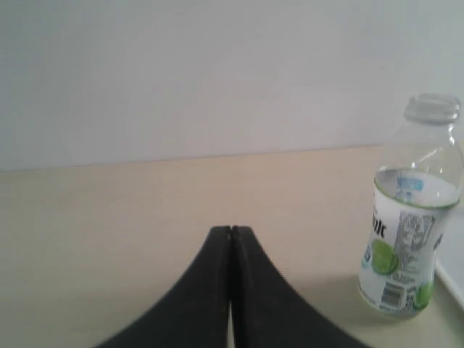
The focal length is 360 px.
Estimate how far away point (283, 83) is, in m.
0.65
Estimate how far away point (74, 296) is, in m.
0.40
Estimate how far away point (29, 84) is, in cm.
60.0
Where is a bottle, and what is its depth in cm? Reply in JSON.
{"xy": [419, 173], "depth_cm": 30.7}
